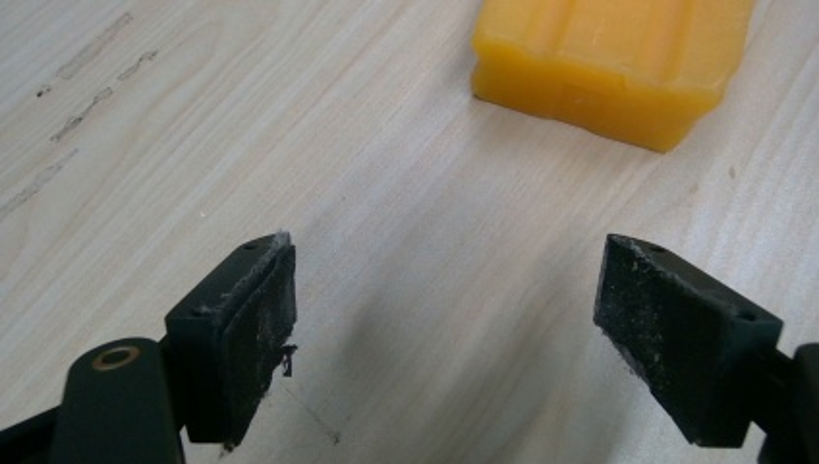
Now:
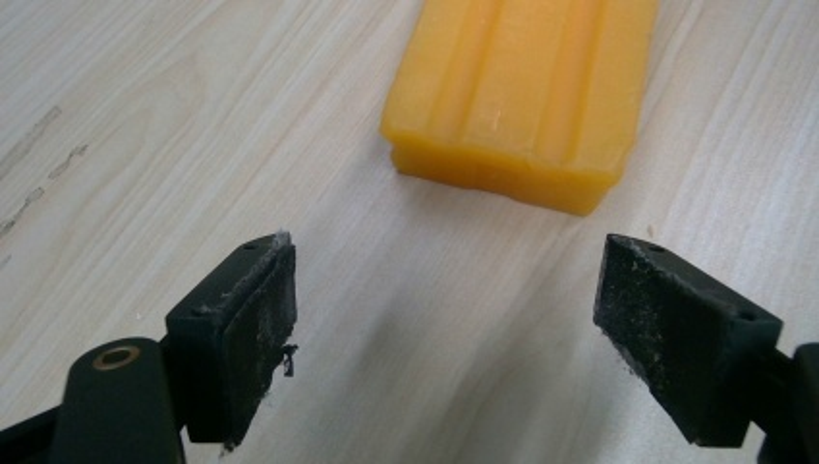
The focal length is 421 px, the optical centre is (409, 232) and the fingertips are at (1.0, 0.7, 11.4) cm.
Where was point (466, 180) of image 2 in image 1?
[546, 107]
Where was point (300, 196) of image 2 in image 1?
[372, 113]
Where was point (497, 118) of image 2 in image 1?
[595, 33]
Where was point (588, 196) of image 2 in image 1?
[677, 125]
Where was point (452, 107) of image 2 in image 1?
[552, 14]
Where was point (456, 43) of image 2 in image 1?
out of view
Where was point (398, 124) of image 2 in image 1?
[493, 32]
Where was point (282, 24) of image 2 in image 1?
out of view
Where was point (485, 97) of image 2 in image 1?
[587, 4]
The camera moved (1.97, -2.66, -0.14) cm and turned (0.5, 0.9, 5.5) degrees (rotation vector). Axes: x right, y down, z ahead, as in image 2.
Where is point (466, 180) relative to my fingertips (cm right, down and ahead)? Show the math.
In image 1: (546, 107)
Lens distortion: small
Without the rotation = (546, 107) rotated by (-0.5, -0.9, -5.5) degrees = (526, 99)
Disparity in y = 99 - 180 = -81 px
Pixels from centre = 99 - 232 = -133 px
Depth = (focal length × move down - pixels from centre × move ahead) / disparity = (421 × (-2.66) - (-133) × (-0.14)) / (-81) = (-1119.86 - 18.62) / (-81) = -1138.48 / (-81) = 14.1 cm
Right of the camera = (x - centre x) × depth / focal length = (466 - 409) × 14.1 / 421 = 1.9 cm
Down from the camera = (y - centre y) × depth / focal length = (180 - 232) × 14.1 / 421 = -1.7 cm
From the fingertips = (right, down, depth) - fingertips = (1.9, -1.7, 14.1) - (1.0, 0.7, 11.4) = (0.9, -2.4, 2.7) cm
Between the fingers? no
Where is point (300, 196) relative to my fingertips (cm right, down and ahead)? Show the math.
In image 1: (372, 113)
Lens distortion: small
Without the rotation = (372, 113) rotated by (-0.5, -0.9, -5.5) degrees = (354, 121)
Disparity in y = 121 - 196 = -75 px
Pixels from centre = 121 - 232 = -111 px
Depth = (focal length × move down - pixels from centre × move ahead) / disparity = (421 × (-2.66) - (-111) × (-0.14)) / (-75) = (-1119.86 - 15.54) / (-75) = -1135.4 / (-75) = 15.1 cm
Right of the camera = (x - centre x) × depth / focal length = (300 - 409) × 15.1 / 421 = -3.9 cm
Down from the camera = (y - centre y) × depth / focal length = (196 - 232) × 15.1 / 421 = -1.3 cm
From the fingertips = (right, down, depth) - fingertips = (-3.9, -1.3, 15.1) - (1.0, 0.7, 11.4) = (-4.9, -2.0, 3.7) cm
Between the fingers? no
